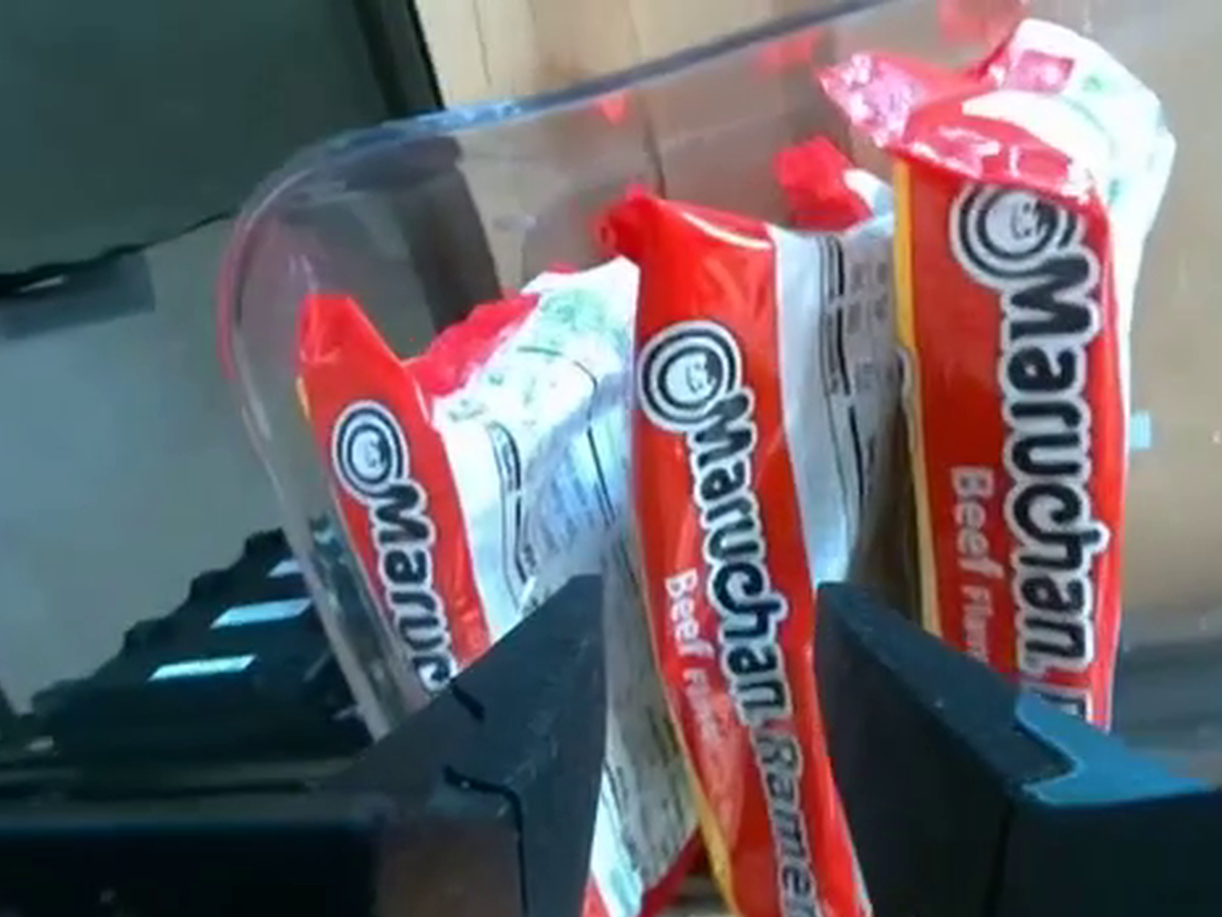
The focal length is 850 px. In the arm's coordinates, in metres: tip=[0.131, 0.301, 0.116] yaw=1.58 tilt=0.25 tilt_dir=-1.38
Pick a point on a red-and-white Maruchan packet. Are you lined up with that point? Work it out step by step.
Red-and-white Maruchan packet: at (1026, 140)
Where the gripper would land: (737, 556)
Offset right in the picture ≈ 0.031 m
Offset up in the picture ≈ 0.057 m
Picture right, in the arm's axes = (cos(yaw), sin(yaw)) = (cos(1.58), sin(1.58)) = (-0.009, 1.000)
Picture up, in the arm's axes = (-sin(yaw), cos(yaw)) = (-1.000, -0.009)
Move = offset right · picture right + offset up · picture up = 0.031 · (-0.009, 1.000) + 0.057 · (-1.000, -0.009) = (-0.057, 0.030) m
New position = tip + move = (0.131, 0.301) + (-0.057, 0.030) = (0.074, 0.331) m
Distance to move = √((-0.057)² + 0.030²) = 0.064 m
Lined up (within 0.02 m)? 0.064 ≥ 0.02, so no
